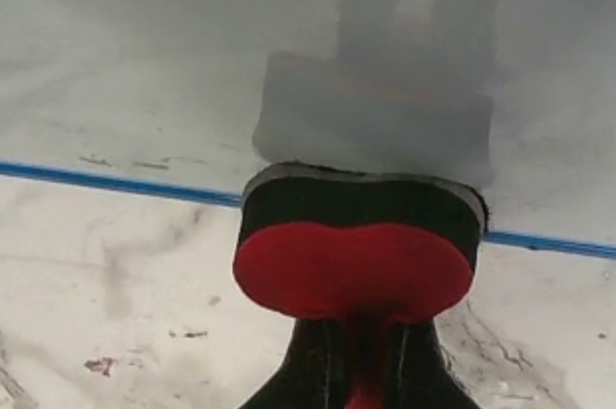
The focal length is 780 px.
<question>Locate an eraser with one point.</question>
<answer>358,263</answer>
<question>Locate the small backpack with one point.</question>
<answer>I can't find the small backpack in this picture.</answer>
